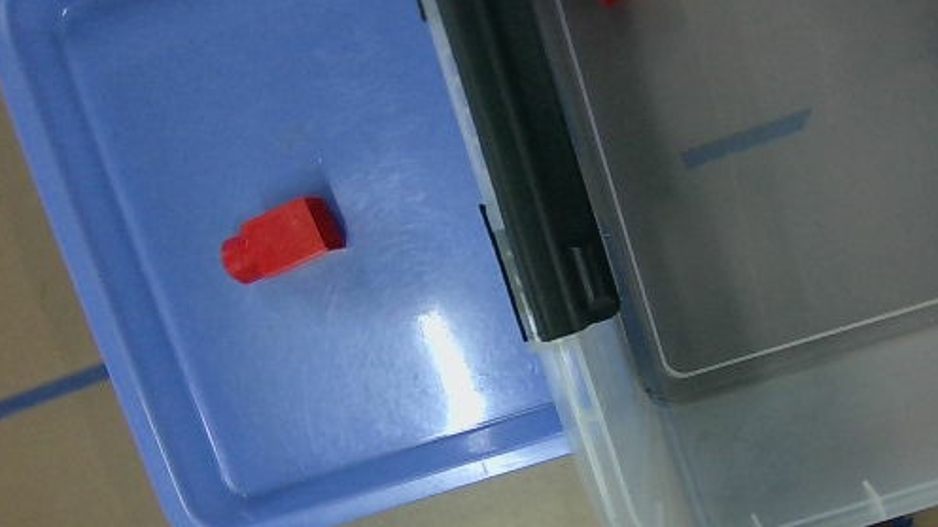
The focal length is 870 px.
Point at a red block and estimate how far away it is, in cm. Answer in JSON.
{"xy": [299, 231], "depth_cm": 45.9}
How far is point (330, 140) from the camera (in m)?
0.47
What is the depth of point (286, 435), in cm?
50.0
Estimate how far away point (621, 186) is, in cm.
47.2
